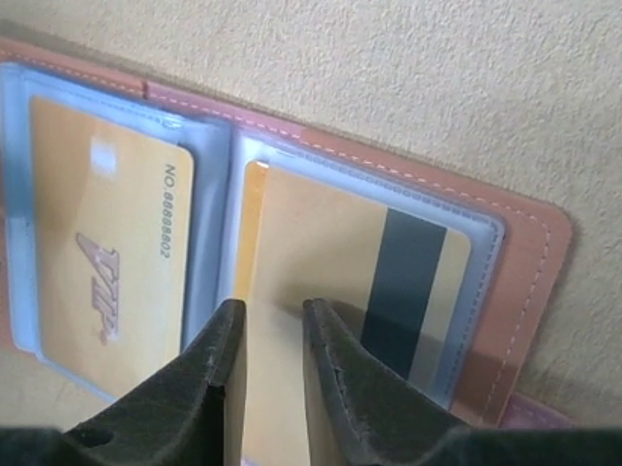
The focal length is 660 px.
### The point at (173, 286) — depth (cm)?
Approximately 16.7 cm.

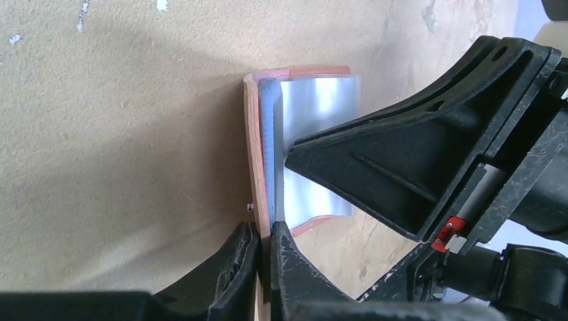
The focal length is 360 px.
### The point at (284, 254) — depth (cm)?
Approximately 10.2 cm.

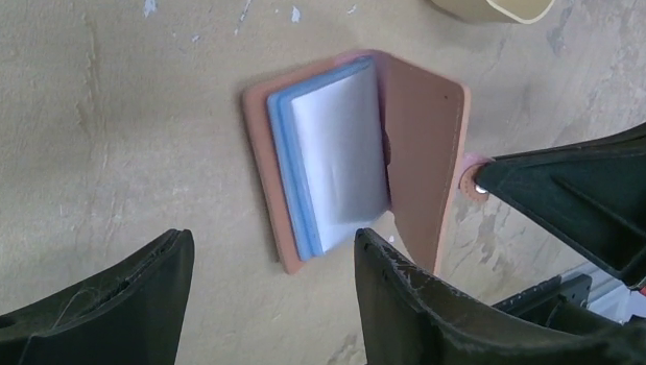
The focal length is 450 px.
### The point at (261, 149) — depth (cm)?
Approximately 21.7 cm.

